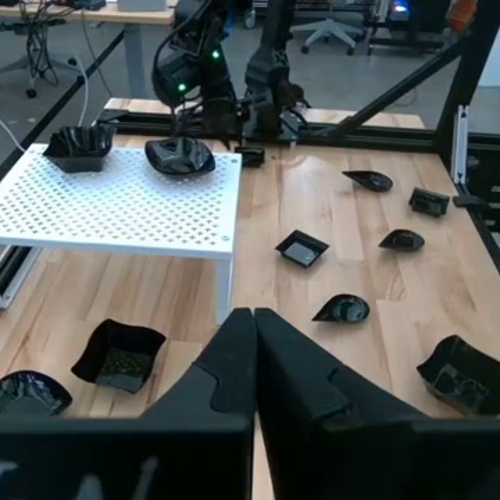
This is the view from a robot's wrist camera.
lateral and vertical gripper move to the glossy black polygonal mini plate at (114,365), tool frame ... 0.129 metres left and 0.246 metres down
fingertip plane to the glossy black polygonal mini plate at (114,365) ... 0.352 metres
